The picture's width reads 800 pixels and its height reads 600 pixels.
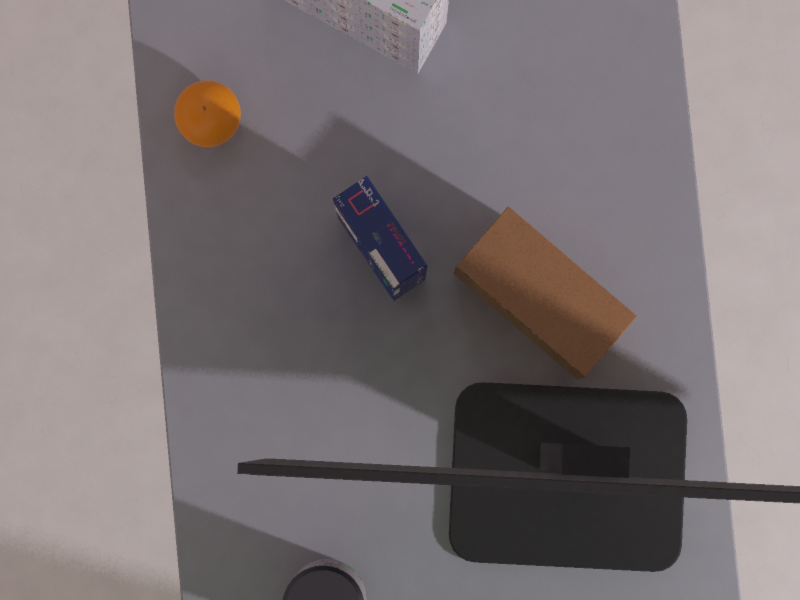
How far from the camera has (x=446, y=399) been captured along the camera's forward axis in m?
2.008

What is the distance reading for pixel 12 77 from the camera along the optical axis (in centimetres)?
296.2

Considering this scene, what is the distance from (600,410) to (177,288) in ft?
1.372

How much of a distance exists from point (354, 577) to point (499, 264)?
0.313 m

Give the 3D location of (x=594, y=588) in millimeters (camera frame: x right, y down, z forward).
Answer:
(184, 273, 1997)

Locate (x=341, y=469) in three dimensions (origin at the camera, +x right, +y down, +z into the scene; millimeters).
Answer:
(-43, 124, 1549)

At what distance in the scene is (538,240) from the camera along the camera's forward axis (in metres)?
1.930

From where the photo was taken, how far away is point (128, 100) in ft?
9.712

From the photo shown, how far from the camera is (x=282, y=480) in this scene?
2.003m

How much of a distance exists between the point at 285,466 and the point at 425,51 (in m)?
0.565

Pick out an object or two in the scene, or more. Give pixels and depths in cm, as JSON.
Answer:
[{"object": "box", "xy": [544, 294], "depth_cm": 192.6}]

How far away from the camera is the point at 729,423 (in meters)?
2.931

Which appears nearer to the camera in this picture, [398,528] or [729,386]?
[398,528]

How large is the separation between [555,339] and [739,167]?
110.5cm

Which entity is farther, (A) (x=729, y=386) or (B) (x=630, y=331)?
(A) (x=729, y=386)

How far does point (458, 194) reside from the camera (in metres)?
2.021

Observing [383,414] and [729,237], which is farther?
[729,237]

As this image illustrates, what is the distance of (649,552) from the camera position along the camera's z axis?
6.525ft
